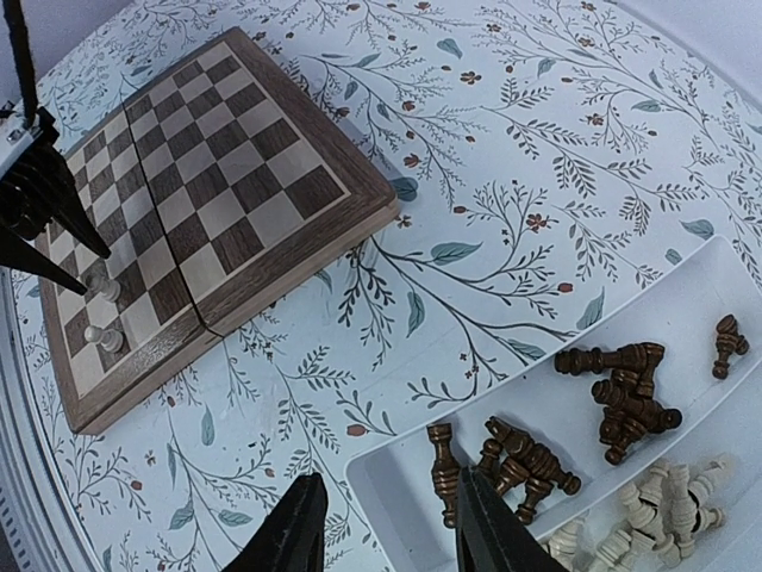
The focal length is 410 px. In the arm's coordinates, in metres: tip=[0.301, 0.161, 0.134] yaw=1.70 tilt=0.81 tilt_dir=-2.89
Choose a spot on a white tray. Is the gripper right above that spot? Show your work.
White tray: at (675, 315)
Spot straight below the gripper: (417, 457)
Error right in the picture ≈ 0.170 m
Error up in the picture ≈ 0.069 m
Picture right, in the arm's axes = (cos(yaw), sin(yaw)) = (cos(1.70), sin(1.70)) = (-0.129, 0.992)
Picture up, in the arm's axes = (-sin(yaw), cos(yaw)) = (-0.992, -0.129)
Move = error right × picture right + error up × picture up = 0.170 × (-0.129, 0.992) + 0.069 × (-0.992, -0.129) = (-0.090, 0.160) m
Target = tip + move = (0.301, 0.161) + (-0.090, 0.160) = (0.211, 0.321) m
Length of the move = √((-0.090)² + 0.160²) = 0.184 m
Lined up (within 0.02 m)? 0.184 ≥ 0.02, so no
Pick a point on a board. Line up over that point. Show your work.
Board: at (220, 187)
Spot straight below the gripper: (417, 457)
Error right in the picture ≈ -0.128 m
Error up in the picture ≈ 0.174 m
Picture right, in the arm's axes = (cos(yaw), sin(yaw)) = (cos(1.70), sin(1.70)) = (-0.129, 0.992)
Picture up, in the arm's axes = (-sin(yaw), cos(yaw)) = (-0.992, -0.129)
Move = error right × picture right + error up × picture up = -0.128 × (-0.129, 0.992) + 0.174 × (-0.992, -0.129) = (-0.156, -0.149) m
Target = tip + move = (0.301, 0.161) + (-0.156, -0.149) = (0.145, 0.012) m
Length of the move = √((-0.156)² + (-0.149)²) = 0.216 m
Lined up to begin with (within 0.02 m)? 0.216 ≥ 0.02, so no
